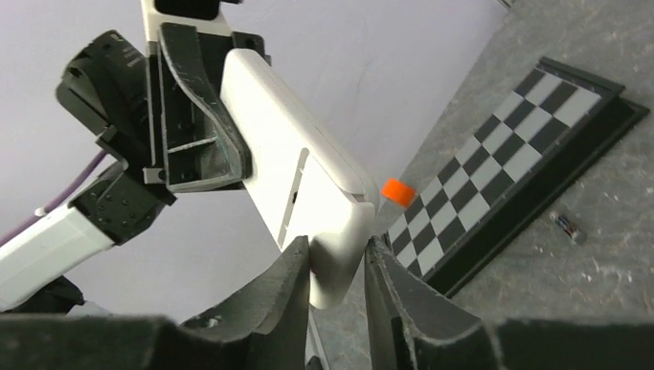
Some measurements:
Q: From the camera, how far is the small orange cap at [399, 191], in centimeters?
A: Depth: 66.9 centimeters.
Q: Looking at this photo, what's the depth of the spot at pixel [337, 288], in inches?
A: Estimated at 5.7 inches.
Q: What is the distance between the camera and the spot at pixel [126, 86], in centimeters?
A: The depth is 31.2 centimeters.
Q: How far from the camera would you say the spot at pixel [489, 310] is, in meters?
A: The depth is 0.391 meters.
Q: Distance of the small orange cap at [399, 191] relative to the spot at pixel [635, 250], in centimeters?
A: I get 38.9 centimeters.
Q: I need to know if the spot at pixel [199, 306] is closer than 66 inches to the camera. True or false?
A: True.
